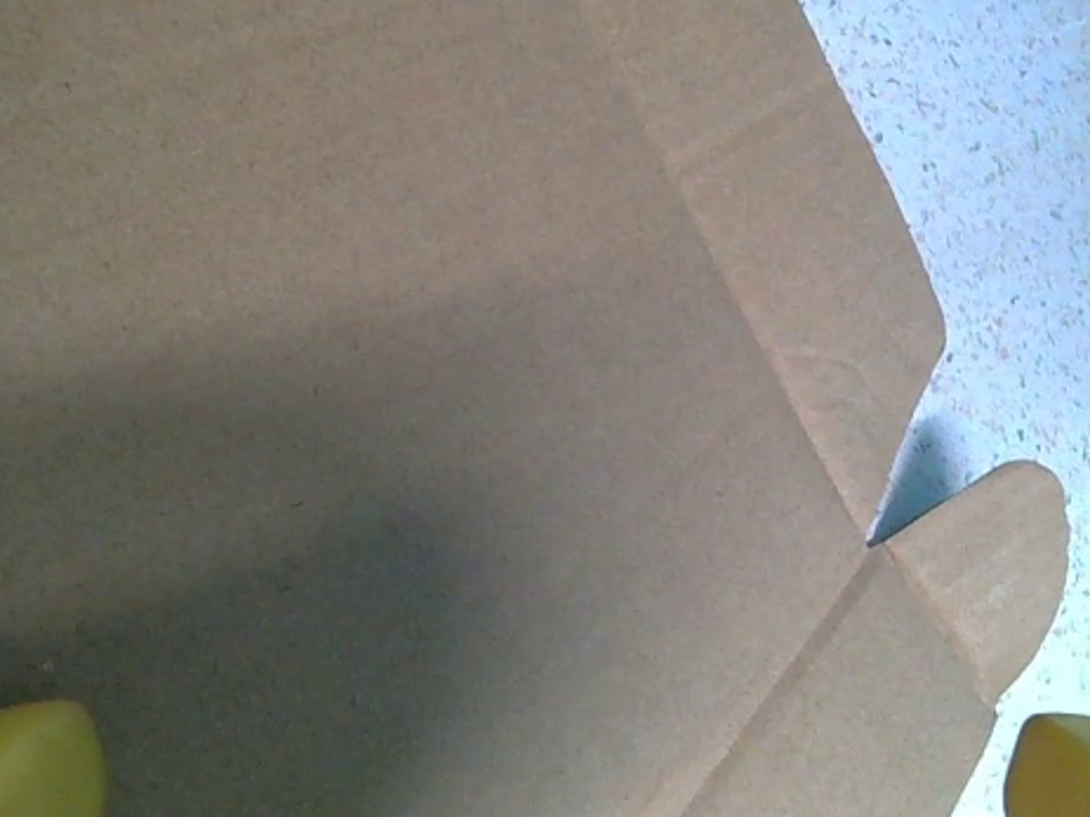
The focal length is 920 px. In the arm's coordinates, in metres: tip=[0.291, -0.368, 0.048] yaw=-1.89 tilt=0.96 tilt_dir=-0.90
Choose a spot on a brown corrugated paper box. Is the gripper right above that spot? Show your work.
Brown corrugated paper box: at (373, 333)
Going straight down, the gripper lands at: (379, 743)
Offset right in the image ~ -0.005 m
Offset up in the image ~ 0.057 m
Image right, in the arm's axes = (cos(yaw), sin(yaw)) = (cos(-1.89), sin(-1.89)) = (-0.314, -0.949)
Image up, in the arm's axes = (-sin(yaw), cos(yaw)) = (0.949, -0.314)
Move = offset right * image right + offset up * image up = -0.005 * (-0.314, -0.949) + 0.057 * (0.949, -0.314) = (0.056, -0.013) m
Goal = tip + move = (0.291, -0.368) + (0.056, -0.013) = (0.347, -0.381) m
Distance to move = sqrt(0.056**2 + (-0.013)**2) = 0.057 m
Lined up (within 0.02 m)? 0.057 >= 0.02, so no
